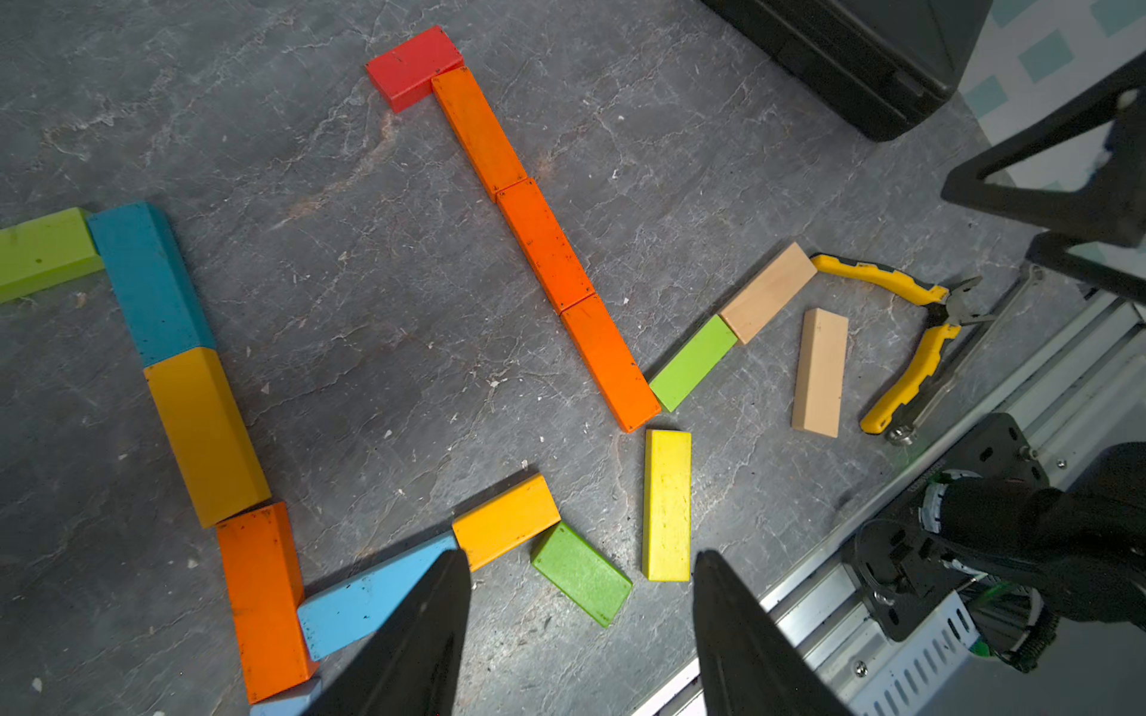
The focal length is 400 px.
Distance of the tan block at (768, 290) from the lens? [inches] 12.0 inches
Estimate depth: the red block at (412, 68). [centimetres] 27.7 centimetres
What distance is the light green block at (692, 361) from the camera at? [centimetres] 28.6 centimetres
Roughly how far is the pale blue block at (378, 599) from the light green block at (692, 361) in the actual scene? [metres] 0.238 metres
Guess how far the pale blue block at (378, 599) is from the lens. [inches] 8.8 inches
